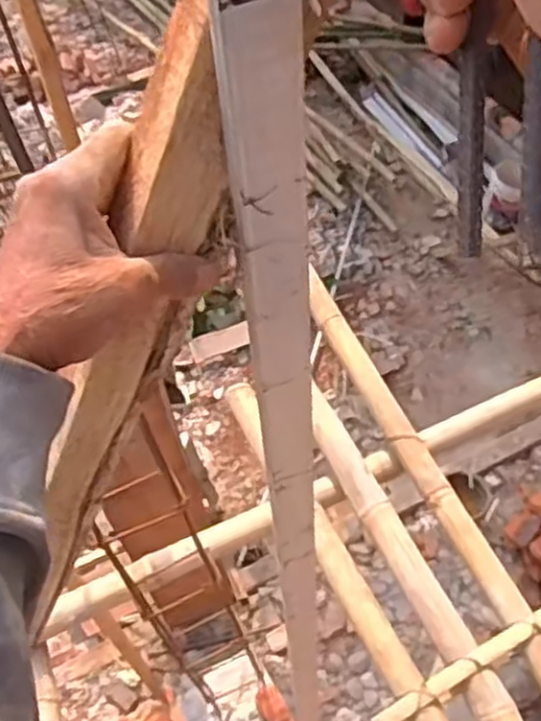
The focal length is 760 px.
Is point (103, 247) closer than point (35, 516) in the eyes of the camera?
No

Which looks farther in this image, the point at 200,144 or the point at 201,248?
the point at 201,248

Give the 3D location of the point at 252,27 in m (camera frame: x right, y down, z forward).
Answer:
(-0.007, -0.131, 0.303)

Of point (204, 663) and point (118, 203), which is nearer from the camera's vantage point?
point (118, 203)

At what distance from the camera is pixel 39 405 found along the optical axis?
0.364m

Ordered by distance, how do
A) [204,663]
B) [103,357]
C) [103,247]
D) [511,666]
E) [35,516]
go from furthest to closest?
[204,663] → [511,666] → [103,357] → [103,247] → [35,516]

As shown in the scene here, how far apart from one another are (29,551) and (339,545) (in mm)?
1250

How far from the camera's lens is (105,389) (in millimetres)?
476

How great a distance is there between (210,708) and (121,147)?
1.447 meters

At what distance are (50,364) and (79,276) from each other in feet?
0.142

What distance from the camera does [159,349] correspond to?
46.0 centimetres

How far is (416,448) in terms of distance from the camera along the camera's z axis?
168.2 centimetres

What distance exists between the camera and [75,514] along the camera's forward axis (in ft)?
1.871

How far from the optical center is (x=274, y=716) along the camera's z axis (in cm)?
152.6

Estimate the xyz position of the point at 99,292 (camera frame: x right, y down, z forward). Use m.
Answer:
(-0.079, -0.031, 0.358)

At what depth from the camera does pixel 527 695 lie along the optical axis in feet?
4.504

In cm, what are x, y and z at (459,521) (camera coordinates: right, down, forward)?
(39.4, 33.5, 156.5)

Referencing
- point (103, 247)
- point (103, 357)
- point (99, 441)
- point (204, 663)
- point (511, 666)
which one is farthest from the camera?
point (204, 663)

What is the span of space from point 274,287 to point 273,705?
1.331 meters

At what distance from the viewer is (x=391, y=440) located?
171.1 cm

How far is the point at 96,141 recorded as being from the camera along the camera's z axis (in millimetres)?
377

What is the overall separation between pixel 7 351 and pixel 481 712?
1287 mm

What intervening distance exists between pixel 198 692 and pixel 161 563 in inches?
10.59
